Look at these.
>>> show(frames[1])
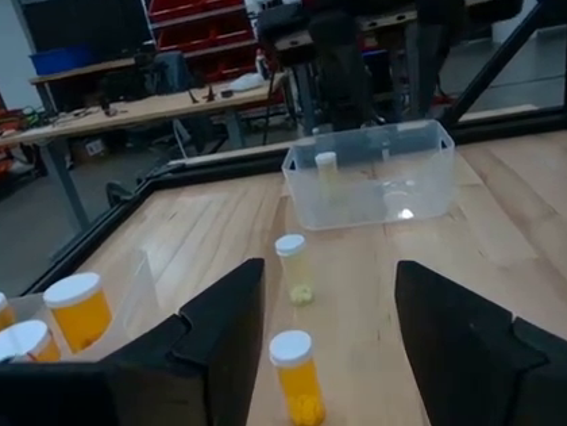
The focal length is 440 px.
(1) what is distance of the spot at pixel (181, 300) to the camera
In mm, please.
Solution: 449mm.
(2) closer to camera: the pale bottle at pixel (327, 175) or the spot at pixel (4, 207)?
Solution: The pale bottle at pixel (327, 175).
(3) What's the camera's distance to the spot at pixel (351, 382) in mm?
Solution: 310mm.
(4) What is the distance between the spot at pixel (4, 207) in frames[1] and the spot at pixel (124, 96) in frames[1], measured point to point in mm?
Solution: 1728mm.
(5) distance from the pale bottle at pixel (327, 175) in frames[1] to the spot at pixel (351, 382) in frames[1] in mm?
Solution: 241mm.
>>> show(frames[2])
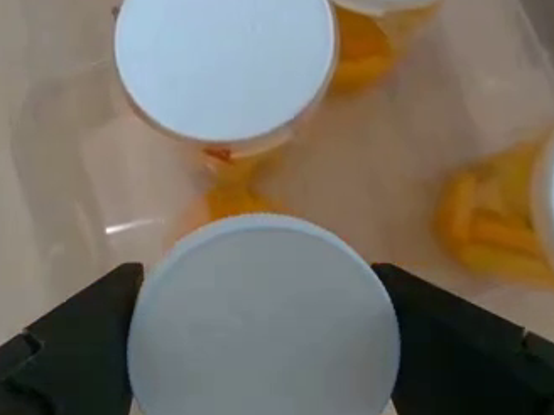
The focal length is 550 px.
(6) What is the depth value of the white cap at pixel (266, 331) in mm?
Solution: 86mm.
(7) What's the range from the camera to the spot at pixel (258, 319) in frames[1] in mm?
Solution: 96mm.
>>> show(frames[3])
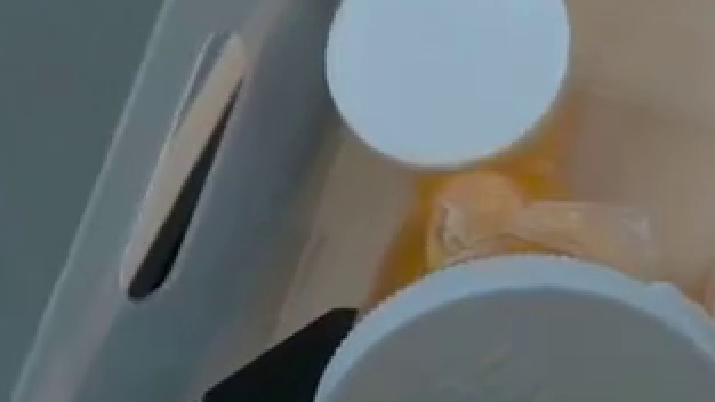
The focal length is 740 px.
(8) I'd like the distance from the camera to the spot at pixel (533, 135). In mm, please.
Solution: 126mm.
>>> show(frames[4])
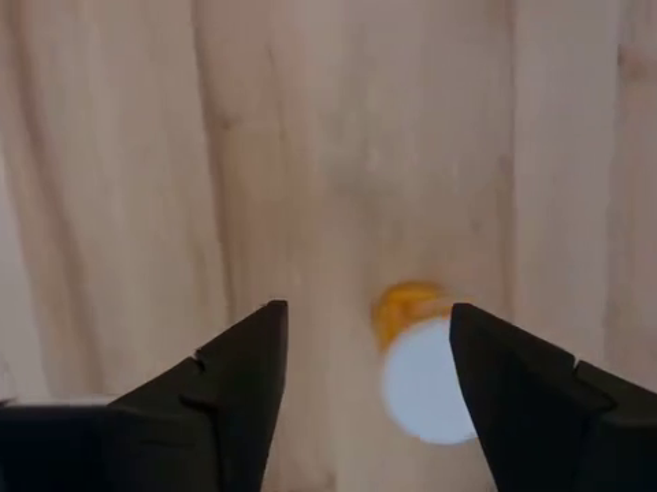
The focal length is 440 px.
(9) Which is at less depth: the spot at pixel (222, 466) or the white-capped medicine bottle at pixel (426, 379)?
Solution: The spot at pixel (222, 466).
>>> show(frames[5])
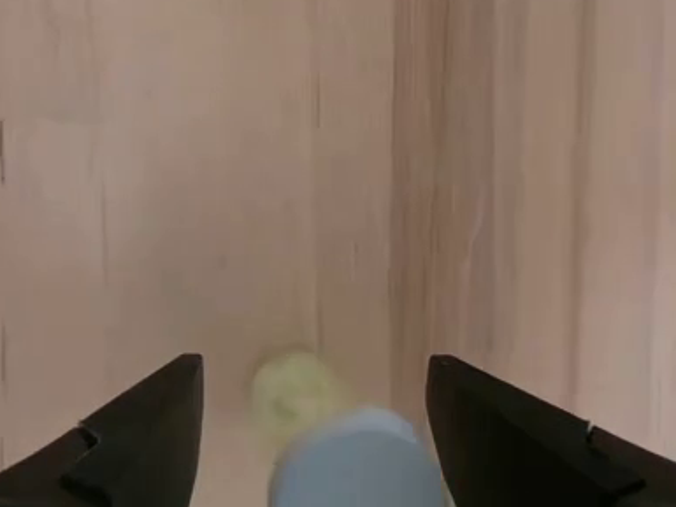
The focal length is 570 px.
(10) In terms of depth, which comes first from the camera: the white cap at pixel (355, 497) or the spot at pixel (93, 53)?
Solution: The white cap at pixel (355, 497).
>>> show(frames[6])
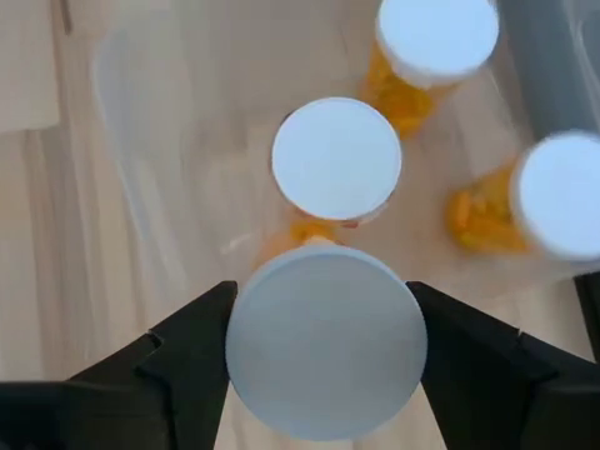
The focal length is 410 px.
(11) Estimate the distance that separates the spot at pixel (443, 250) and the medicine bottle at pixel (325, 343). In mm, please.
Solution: 142mm.
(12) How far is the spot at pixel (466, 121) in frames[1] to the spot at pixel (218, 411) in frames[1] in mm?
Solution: 763mm.
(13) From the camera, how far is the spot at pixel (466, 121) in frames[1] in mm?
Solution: 733mm.
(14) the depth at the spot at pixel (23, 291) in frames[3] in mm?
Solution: 1251mm.
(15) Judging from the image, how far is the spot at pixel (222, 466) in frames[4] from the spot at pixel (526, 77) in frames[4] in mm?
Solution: 212mm.
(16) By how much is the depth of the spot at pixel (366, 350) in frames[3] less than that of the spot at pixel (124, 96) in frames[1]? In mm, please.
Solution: 3199mm.
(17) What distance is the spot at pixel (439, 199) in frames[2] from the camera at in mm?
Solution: 181mm.
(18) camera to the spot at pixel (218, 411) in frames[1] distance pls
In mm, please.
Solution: 66mm.
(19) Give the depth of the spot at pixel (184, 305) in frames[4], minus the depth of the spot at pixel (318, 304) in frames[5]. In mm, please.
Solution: 81mm.
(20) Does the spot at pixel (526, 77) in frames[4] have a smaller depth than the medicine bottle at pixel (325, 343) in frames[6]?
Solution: No.
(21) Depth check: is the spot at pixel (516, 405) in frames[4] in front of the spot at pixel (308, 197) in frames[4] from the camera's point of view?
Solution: Yes.
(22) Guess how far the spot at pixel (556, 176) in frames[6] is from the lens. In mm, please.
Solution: 144mm.
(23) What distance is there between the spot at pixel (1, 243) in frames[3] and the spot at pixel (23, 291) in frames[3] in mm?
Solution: 92mm.
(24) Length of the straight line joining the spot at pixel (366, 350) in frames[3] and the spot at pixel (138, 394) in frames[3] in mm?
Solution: 116mm.
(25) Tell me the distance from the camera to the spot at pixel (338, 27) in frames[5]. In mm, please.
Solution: 137mm.
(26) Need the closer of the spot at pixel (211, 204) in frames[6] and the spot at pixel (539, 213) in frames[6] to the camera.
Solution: The spot at pixel (539, 213) in frames[6].
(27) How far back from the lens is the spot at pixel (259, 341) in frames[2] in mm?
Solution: 86mm.
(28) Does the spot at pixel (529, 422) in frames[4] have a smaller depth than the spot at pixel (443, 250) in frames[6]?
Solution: Yes.
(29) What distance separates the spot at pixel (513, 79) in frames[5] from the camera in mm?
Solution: 148mm.
